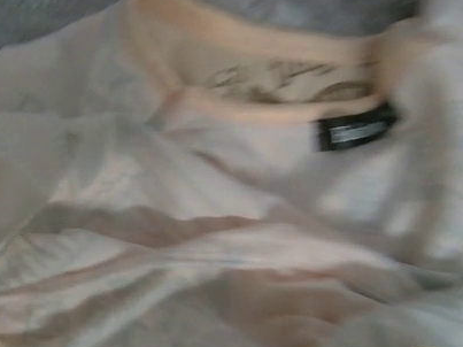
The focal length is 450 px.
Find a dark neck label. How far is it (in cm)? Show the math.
Pixel: (355, 126)
Opposite edges: (353, 115), (361, 145)
Size in pixels = √((361 - 353)² + (145 - 115)²) = 31 px
Actual size ≈ 1.5 cm
Distance from the camera = focal length · actual size / size in pixels = 450 · 1.5 / 31 = 21.8 cm
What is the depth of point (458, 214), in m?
0.213
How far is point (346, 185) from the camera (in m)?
0.223
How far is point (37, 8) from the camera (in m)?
0.177
